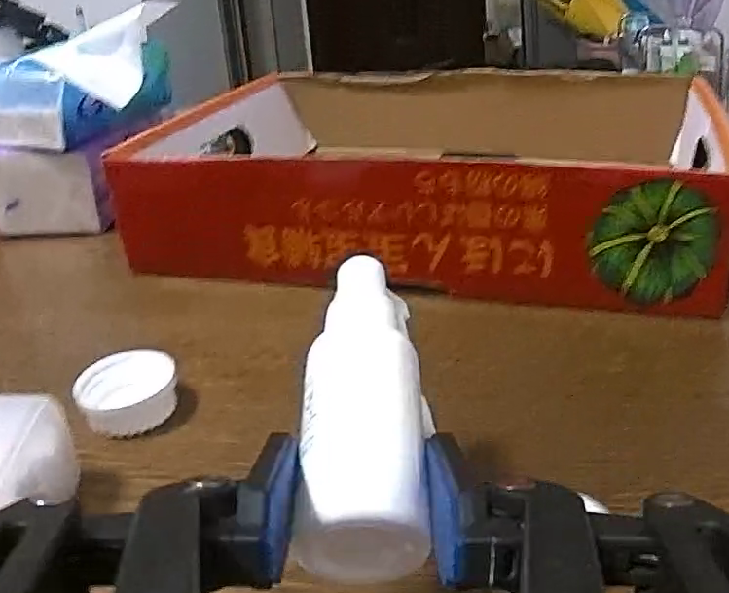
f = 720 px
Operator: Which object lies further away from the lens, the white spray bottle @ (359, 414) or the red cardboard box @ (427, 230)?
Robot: the red cardboard box
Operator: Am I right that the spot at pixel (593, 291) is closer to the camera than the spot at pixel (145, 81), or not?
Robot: yep
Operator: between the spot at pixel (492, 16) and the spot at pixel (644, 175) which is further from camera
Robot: the spot at pixel (492, 16)
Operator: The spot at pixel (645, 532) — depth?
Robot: 89 millimetres
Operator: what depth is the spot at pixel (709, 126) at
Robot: 377 millimetres
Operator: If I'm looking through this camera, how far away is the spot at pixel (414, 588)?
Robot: 195 millimetres
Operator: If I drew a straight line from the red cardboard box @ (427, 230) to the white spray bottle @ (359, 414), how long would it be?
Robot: 205 millimetres
